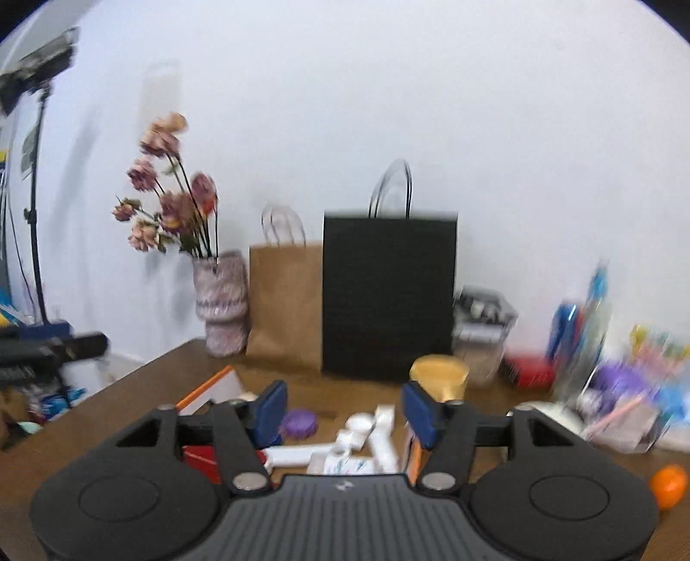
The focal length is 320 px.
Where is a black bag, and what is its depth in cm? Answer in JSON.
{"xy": [389, 271], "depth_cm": 58.3}
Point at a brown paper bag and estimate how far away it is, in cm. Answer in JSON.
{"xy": [283, 271], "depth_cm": 70.1}
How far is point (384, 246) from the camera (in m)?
0.575
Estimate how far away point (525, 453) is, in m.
0.060
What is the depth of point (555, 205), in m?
0.550
